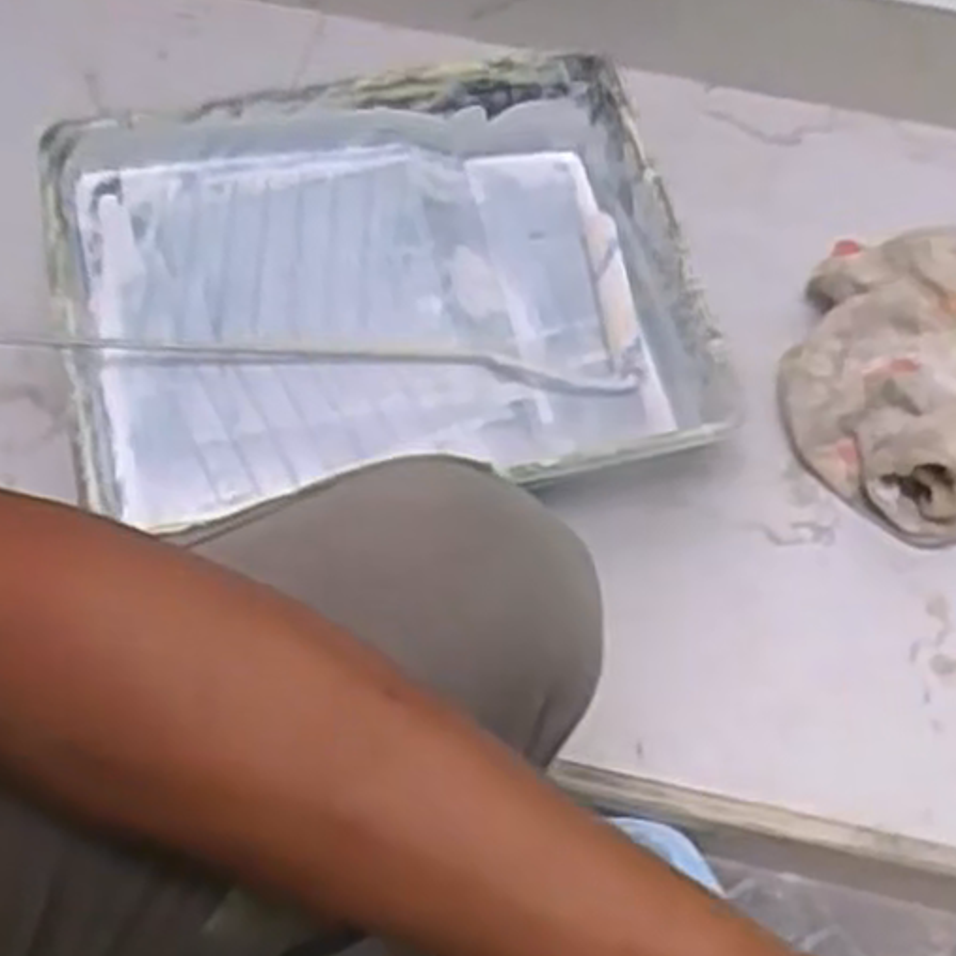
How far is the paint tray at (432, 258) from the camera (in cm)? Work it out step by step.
Edges: (64, 357), (689, 267)
Actual span ≈ 35.9 cm
Apparent span = sqrt((689 - 64)^2 + (357 - 267)^2) = 631 px
Focal length ≈ 1410 px
Depth = focal length * actual span / apparent span = 1410 * 35.9 / 631 = 80.2 cm
